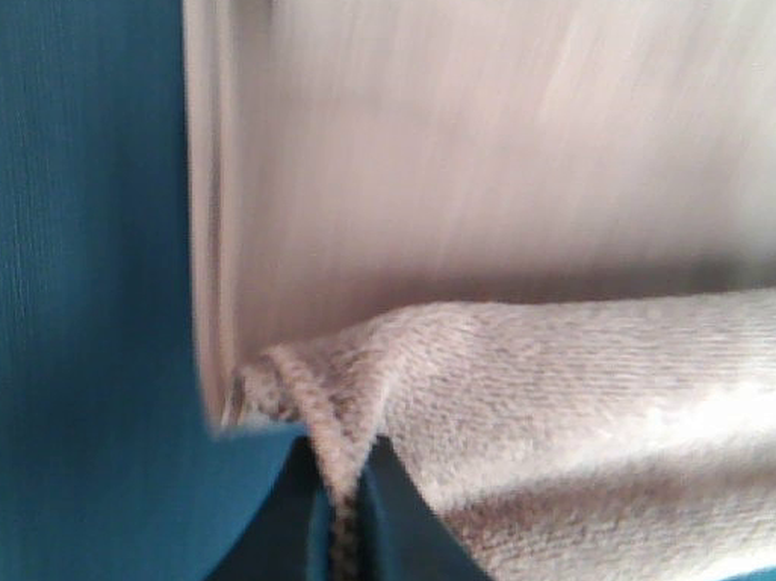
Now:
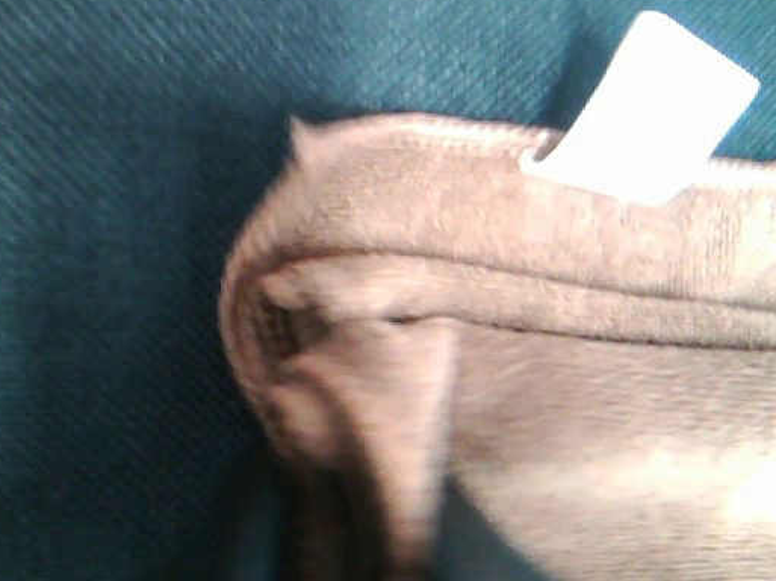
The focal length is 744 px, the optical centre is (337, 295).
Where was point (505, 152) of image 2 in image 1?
out of view
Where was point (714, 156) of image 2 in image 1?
out of view
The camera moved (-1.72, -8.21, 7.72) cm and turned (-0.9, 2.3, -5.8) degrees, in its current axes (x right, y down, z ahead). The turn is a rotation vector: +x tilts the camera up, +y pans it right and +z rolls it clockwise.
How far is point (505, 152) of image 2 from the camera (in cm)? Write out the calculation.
In image 1: out of view, so can't triangulate
Estimated depth ≈ 12.8 cm
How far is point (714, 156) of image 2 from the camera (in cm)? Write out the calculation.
In image 1: out of view, so can't triangulate
Estimated depth ≈ 14.2 cm
